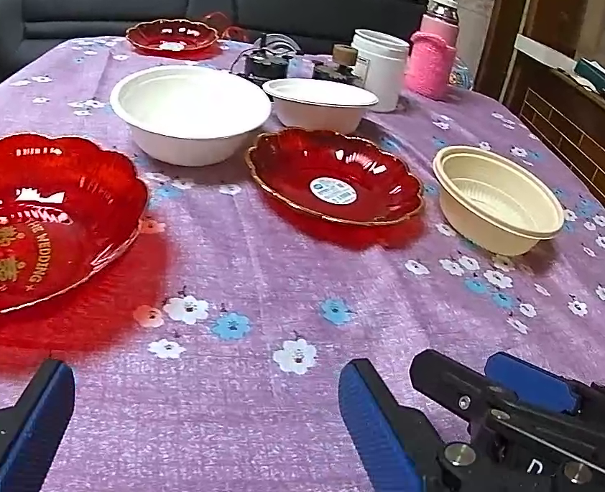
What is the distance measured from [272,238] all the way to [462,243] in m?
0.18

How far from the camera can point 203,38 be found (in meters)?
0.73

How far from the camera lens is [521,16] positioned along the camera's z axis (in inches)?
60.73

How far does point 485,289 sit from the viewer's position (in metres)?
0.35

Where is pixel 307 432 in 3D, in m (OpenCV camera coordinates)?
(0.006, 0.096, 0.215)

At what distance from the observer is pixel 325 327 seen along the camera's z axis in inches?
10.86

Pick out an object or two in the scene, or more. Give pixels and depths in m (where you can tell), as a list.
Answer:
- big red plate [1,227]: 0.273 m
- cream bowl [500,201]: 0.462 m
- small white bowl [320,102]
- small red plate [334,186]: 0.419 m
- big white bowl [189,113]: 0.442 m

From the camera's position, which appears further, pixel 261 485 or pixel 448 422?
pixel 448 422

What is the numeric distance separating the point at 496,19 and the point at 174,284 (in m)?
1.87

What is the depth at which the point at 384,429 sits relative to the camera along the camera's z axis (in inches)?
3.49

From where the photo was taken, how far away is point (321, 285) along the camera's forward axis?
308 mm

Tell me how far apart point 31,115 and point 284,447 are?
43.7 centimetres

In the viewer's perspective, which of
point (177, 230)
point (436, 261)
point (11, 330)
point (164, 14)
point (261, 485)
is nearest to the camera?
point (261, 485)

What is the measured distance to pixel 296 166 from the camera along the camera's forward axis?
16.75 inches

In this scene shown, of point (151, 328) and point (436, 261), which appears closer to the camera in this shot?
point (151, 328)

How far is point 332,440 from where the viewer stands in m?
0.21

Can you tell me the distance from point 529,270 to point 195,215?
0.31 m

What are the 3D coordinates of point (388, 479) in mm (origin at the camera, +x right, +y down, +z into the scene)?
(20, 48, 82)
